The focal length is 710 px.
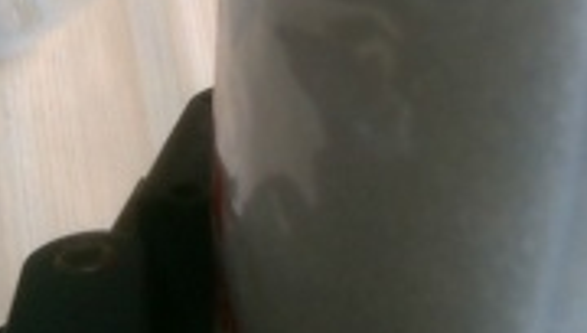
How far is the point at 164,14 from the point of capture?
26.6 cm

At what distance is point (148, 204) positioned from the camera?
8.5cm

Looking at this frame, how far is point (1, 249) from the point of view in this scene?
0.185 m

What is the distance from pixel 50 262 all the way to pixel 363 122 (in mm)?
37

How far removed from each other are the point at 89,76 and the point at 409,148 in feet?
0.611

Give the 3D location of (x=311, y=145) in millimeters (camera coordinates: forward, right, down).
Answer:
(62, 2, -2)

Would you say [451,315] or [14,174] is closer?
[451,315]

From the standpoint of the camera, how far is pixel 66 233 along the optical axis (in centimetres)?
20.0

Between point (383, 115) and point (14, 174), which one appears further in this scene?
point (14, 174)

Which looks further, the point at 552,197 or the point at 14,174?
the point at 14,174

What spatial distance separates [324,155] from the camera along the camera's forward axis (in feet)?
0.200

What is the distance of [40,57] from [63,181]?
39mm

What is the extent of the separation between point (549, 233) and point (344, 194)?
17 mm

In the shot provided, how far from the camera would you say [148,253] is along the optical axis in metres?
0.078

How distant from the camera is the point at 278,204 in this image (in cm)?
6.6

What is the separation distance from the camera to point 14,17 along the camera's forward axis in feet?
0.581

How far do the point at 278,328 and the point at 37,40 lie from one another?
158mm

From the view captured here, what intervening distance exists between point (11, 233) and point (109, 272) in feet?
0.415

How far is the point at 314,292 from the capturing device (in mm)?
65

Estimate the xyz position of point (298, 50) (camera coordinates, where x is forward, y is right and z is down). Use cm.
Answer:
(6.0, 0.0, -1.0)

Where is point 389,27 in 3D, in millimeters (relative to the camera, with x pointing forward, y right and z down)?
(54, 8, -11)
